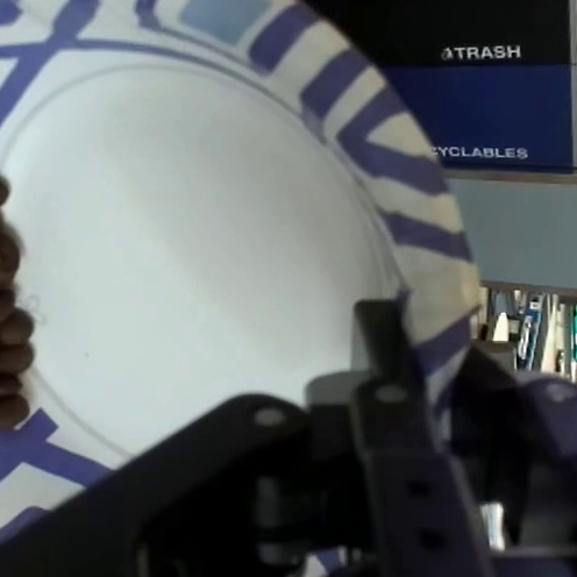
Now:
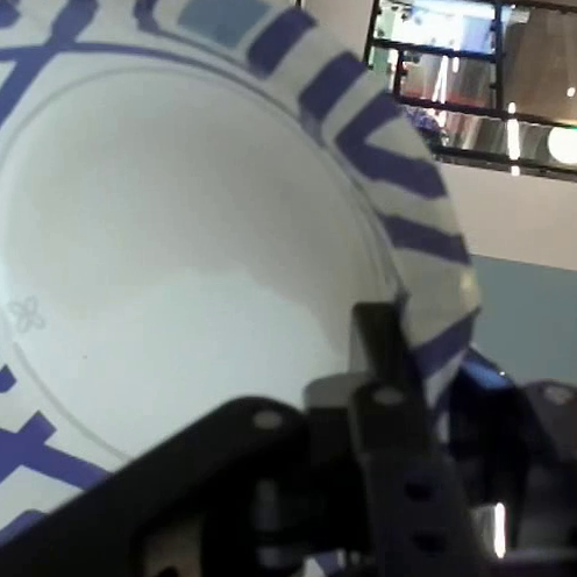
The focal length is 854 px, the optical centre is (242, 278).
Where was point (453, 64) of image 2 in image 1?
out of view
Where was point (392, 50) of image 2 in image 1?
out of view
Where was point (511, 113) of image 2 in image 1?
out of view
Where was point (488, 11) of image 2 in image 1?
out of view
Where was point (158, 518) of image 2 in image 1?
on the gripper
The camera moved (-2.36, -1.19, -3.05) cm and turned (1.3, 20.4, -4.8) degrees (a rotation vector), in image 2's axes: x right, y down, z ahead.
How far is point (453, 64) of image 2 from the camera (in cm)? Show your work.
Same point in image 1: out of view, so can't triangulate
Estimated depth ≈ 496.7 cm
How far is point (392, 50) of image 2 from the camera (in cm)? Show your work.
Same point in image 1: out of view, so can't triangulate
Estimated depth ≈ 502.8 cm
